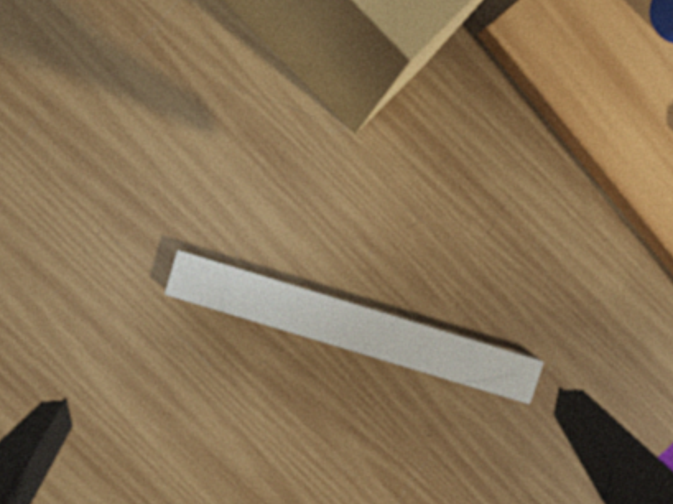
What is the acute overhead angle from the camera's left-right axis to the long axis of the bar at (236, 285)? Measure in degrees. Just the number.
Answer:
17
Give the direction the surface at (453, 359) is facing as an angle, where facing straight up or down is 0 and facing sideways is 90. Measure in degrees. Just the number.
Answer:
0
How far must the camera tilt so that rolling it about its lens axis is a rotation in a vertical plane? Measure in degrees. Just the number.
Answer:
83
